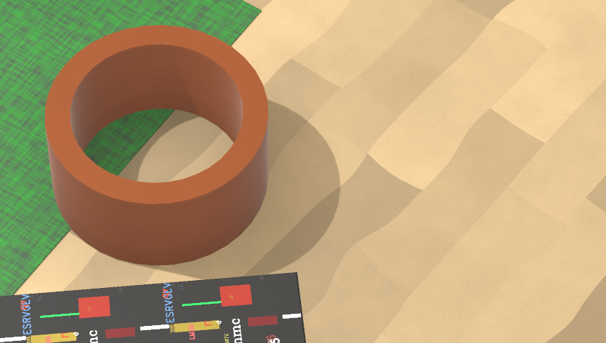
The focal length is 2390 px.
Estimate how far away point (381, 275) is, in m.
1.06
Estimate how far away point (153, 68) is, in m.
1.09
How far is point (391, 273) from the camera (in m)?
1.06
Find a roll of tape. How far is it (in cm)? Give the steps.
Location: (157, 83)
Edge pixels: (156, 25), (156, 265)
Size in pixels = 265 - 25 = 240 px
Real size ~ 10.9 cm
Depth = focal length * real size / size in pixels = 2390 * 10.9 / 240 = 108.5 cm
